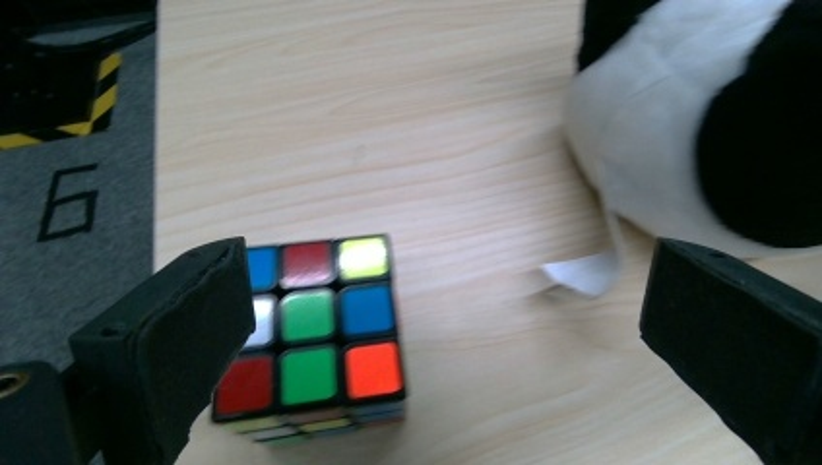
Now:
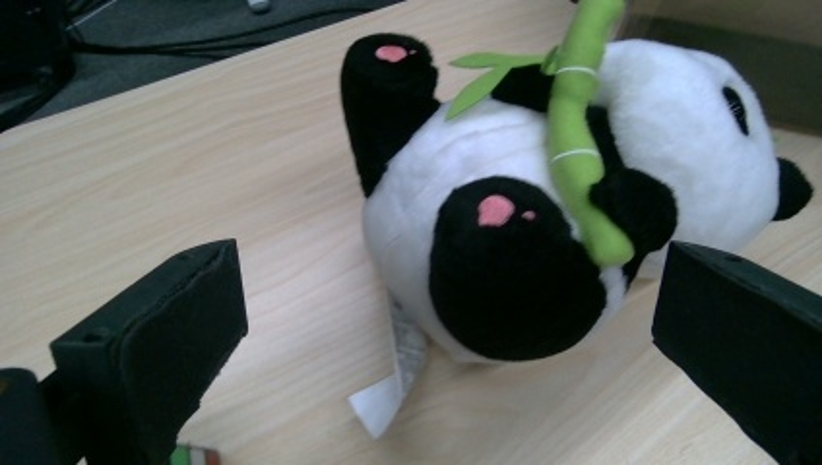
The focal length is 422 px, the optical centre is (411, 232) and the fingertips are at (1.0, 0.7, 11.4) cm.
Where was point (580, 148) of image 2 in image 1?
out of view
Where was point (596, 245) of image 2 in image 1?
out of view
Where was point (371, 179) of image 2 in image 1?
[606, 37]
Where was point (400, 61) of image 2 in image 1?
out of view
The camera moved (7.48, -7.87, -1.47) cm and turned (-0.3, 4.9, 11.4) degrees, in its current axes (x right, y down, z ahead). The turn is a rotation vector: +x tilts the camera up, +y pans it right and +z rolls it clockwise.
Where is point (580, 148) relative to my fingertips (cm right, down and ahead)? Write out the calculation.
In image 1: out of view, so can't triangulate
Depth ≈ 16.6 cm
Right of the camera = (x - centre x) × depth / focal length = (580 - 411) × 16.6 / 422 = 6.6 cm
Down from the camera = (y - centre y) × depth / focal length = (148 - 232) × 16.6 / 422 = -3.3 cm
From the fingertips = (right, down, depth) - fingertips = (6.6, -3.3, 16.6) - (1.0, 0.7, 11.4) = (5.6, -4.0, 5.2) cm
Between the fingers? no
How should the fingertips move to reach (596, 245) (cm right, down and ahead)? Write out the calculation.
In image 1: out of view, so can't triangulate
Depth ≈ 15.4 cm
Right of the camera = (x - centre x) × depth / focal length = (596 - 411) × 15.4 / 422 = 6.8 cm
Down from the camera = (y - centre y) × depth / focal length = (245 - 232) × 15.4 / 422 = 0.5 cm
From the fingertips = (right, down, depth) - fingertips = (6.8, 0.5, 15.4) - (1.0, 0.7, 11.4) = (5.8, -0.2, 4.0) cm
Between the fingers? no
